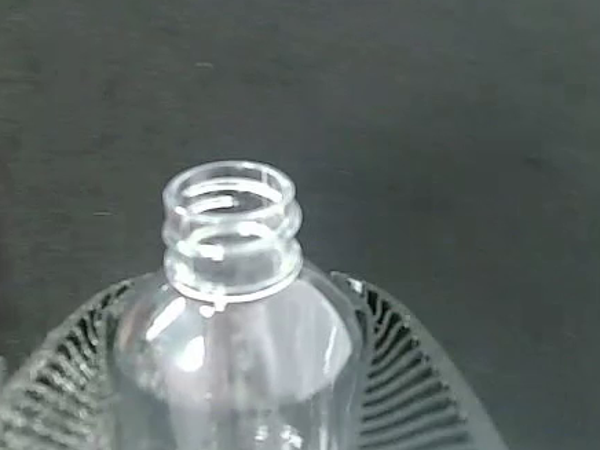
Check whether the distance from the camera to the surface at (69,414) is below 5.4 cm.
no

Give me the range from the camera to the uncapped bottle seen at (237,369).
10.4 cm

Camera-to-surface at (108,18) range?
26.3 cm

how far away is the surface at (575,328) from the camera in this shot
25.5 cm

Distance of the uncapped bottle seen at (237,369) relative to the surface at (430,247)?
16.5 cm

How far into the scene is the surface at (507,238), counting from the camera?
25.9 cm

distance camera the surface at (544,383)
25.0 cm

